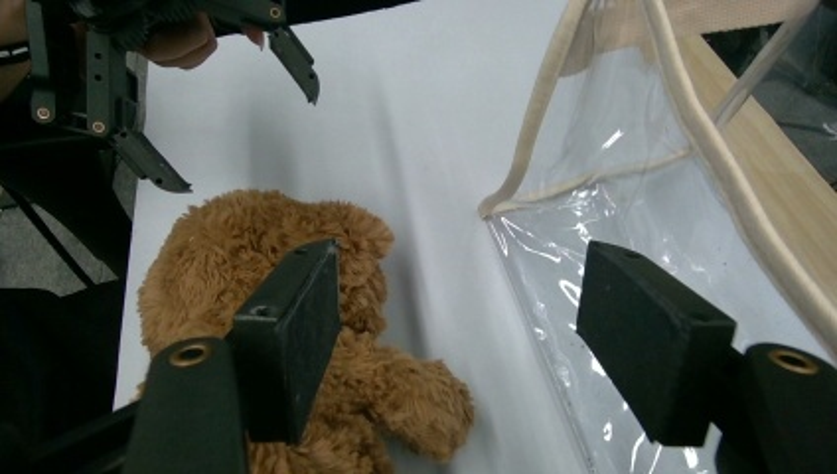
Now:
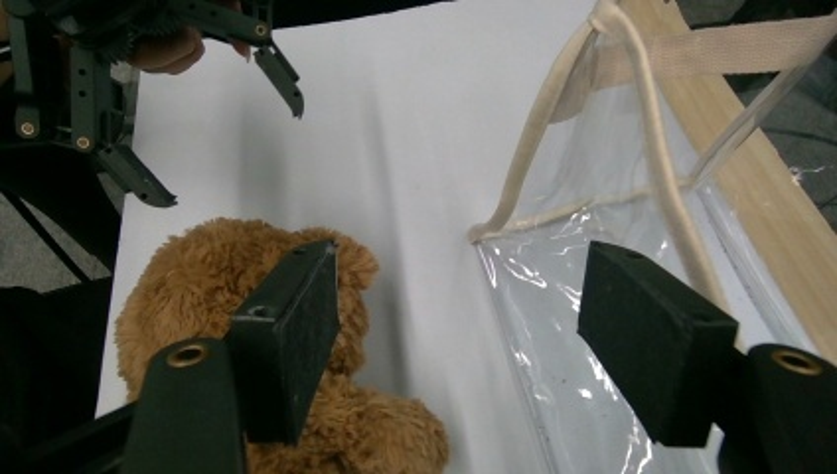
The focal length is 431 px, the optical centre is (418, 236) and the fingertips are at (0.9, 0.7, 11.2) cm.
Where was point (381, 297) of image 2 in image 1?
[398, 266]
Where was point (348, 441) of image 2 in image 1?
[377, 392]
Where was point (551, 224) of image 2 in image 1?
[560, 195]
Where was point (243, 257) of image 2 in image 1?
[264, 220]
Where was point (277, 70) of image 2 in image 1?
[292, 52]
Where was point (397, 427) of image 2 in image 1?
[424, 382]
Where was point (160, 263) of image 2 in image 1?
[182, 229]
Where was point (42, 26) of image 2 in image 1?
[58, 13]
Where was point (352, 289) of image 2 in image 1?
[370, 254]
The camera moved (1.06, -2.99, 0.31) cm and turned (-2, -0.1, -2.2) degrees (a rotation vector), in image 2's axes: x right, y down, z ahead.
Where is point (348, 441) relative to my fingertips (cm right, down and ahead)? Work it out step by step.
Match in image 1: (377, 392)
Lens distortion: small
Corrected for the turn = (377, 392) rotated by (2, 0.1, 2.2) degrees = (373, 374)
Shift in y = 374 − 441 = -67 px
Pixels from centre = 374 − 236 = 138 px
Depth = (focal length × move down − pixels from centre × move ahead) ÷ shift = (431 × (-2.99) − 138 × 0.31) ÷ (-67) = (-1288.69 − 42.78) ÷ (-67) = -1331.47 ÷ (-67) = 19.9 cm
Right of the camera = (x − centre x) × depth ÷ focal length = (348 − 418) × 19.9 ÷ 431 = -3.2 cm
Down from the camera = (y − centre y) × depth ÷ focal length = (441 − 236) × 19.9 ÷ 431 = 9.5 cm
Offset = (right, down, depth) − fingertips = (-3.2, 9.5, 19.9) − (0.9, 0.7, 11.2) = (-4.1, 8.8, 8.7) cm
Between the fingers? no
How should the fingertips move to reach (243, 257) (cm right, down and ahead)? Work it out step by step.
Match in image 1: (264, 220)
Lens distortion: small
Corrected for the turn = (264, 220) rotated by (2, 0.1, 2.2) degrees = (266, 199)
Shift in y = 199 − 257 = -58 px
Pixels from centre = 199 − 236 = -37 px
Depth = (focal length × move down − pixels from centre × move ahead) ÷ shift = (431 × (-2.99) − (-37) × 0.31) ÷ (-58) = (-1288.69 − (-11.47)) ÷ (-58) = -1277.22 ÷ (-58) = 22.0 cm
Right of the camera = (x − centre x) × depth ÷ focal length = (243 − 418) × 22.0 ÷ 431 = -8.9 cm
Down from the camera = (y − centre y) × depth ÷ focal length = (257 − 236) × 22.0 ÷ 431 = 1.1 cm
Offset = (right, down, depth) − fingertips = (-8.9, 1.1, 22.0) − (0.9, 0.7, 11.2) = (-9.8, 0.4, 10.8) cm
Between the fingers? no
